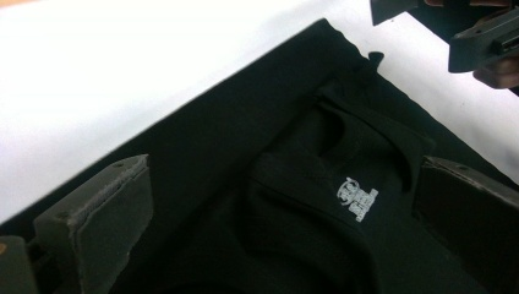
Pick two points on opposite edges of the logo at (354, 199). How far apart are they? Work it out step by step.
Physical span ≈ 2.8 cm
Endpoints: (338, 191), (369, 207)
Span in the image = √((369 - 338)² + (207 - 191)²) = 35 px
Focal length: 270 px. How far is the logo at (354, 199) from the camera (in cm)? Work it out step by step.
Distance = focal length × physical span / span in the image = 270 × 2.8 / 35 = 21.6 cm
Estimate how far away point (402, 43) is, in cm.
38.4
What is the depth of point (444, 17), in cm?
43.3
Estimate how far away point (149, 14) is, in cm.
22.8
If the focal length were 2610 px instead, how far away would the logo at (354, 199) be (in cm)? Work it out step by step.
Distance = focal length × physical span / span in the image = 2610 × 2.8 / 35 = 208.8 cm
